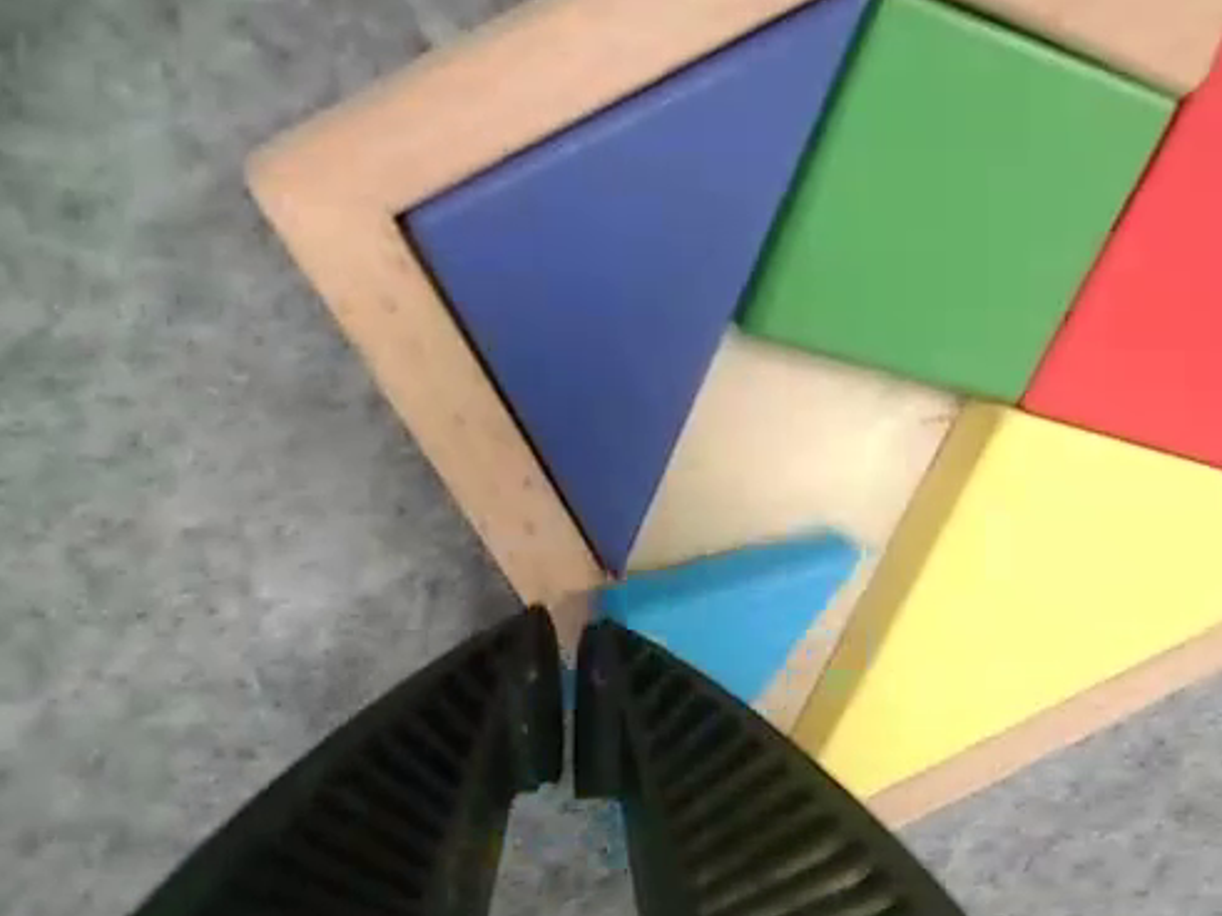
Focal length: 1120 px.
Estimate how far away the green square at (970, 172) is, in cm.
11.6
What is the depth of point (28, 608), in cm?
12.7
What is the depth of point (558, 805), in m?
0.16
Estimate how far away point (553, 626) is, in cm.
13.9
